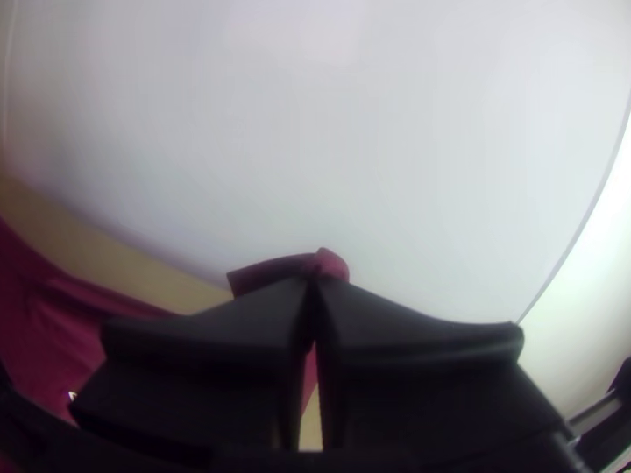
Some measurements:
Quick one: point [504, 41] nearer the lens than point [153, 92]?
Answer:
Yes.
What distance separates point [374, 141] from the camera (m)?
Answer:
0.502
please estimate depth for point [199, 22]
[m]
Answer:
0.423
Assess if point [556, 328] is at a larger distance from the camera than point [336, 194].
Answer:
Yes.
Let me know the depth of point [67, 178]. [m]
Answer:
0.648
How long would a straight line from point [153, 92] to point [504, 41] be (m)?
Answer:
0.689
